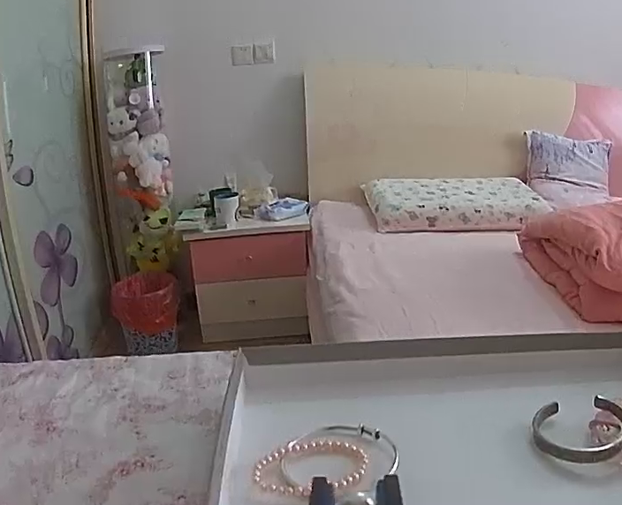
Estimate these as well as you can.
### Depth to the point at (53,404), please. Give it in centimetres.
39 cm

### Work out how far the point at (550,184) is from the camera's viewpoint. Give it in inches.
83 in

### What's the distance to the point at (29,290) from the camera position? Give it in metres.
1.49 m

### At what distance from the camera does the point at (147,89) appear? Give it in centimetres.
197 cm

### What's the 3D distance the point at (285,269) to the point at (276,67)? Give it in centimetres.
85 cm

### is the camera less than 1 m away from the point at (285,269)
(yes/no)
No

